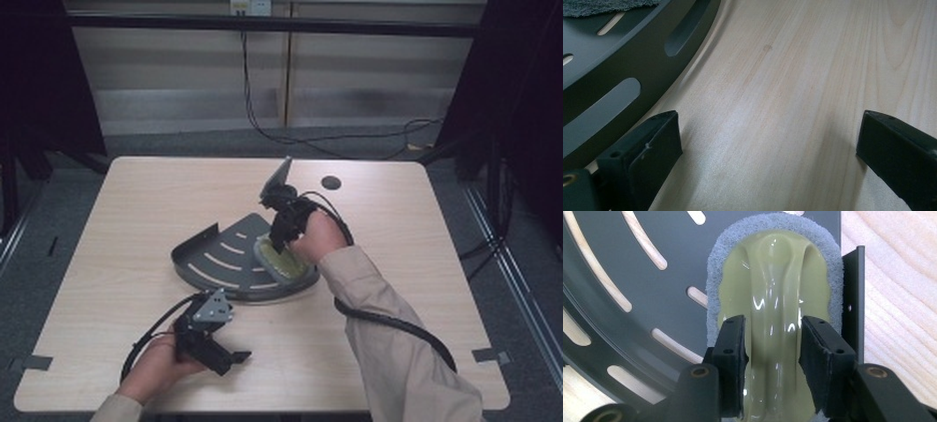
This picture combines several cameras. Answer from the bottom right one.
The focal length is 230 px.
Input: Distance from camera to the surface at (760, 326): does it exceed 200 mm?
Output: Nope
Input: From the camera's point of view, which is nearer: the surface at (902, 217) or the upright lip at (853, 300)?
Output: The upright lip at (853, 300)
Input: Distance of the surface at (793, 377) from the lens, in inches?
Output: 4.0 in
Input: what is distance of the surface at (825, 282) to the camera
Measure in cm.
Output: 11.9 cm
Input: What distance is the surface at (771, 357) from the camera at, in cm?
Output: 9.8 cm
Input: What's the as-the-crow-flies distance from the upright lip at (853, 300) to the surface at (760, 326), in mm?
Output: 58 mm
